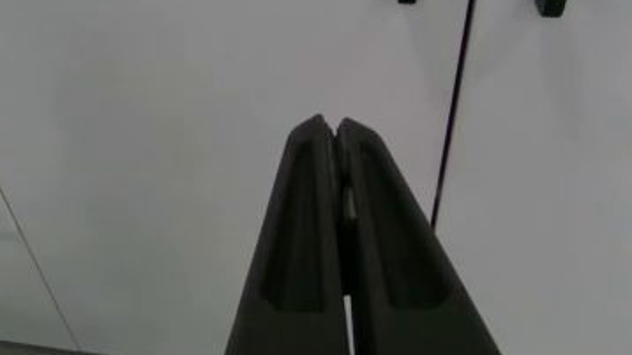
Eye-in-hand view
estimated depth of the point at (412,57) ... 38 cm
larger camera distance the point at (161,151) or the point at (565,320) ... The point at (565,320)
camera-to-point at (161,191) distance ... 49 cm
d(the point at (161,191), the point at (565,320)) ... 38 cm
camera depth of the point at (105,131) ... 45 cm
the point at (239,223) range from camera ... 50 cm
